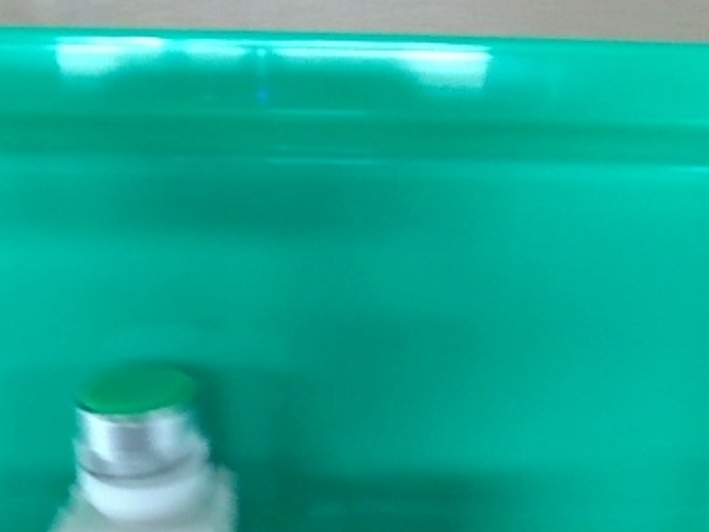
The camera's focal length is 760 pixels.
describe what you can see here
a smooth, shiny green surface that looks like a tray or bin fills most of the view, with a strip of beige-grey surface along the top. a white and silver thing with a green top pokes in at the bottom left. the picture is a bit blurry.
Is the green-tipped white button at pixel (146, 494) at less than 2 inches from the camera? Format: JSON
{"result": false}
What is the depth value of the surface at (418, 501)? Use inches. Format: JSON
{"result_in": 7.4}
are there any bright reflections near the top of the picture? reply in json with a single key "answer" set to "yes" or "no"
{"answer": "yes"}
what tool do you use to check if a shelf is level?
a spirit level
what is distance between the surface at (418, 501) and the green-tipped white button at pixel (146, 494)
Use inches. Format: JSON
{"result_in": 2.8}
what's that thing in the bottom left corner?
it's a blurry white and silver object with a round green top, maybe a button or a cap.
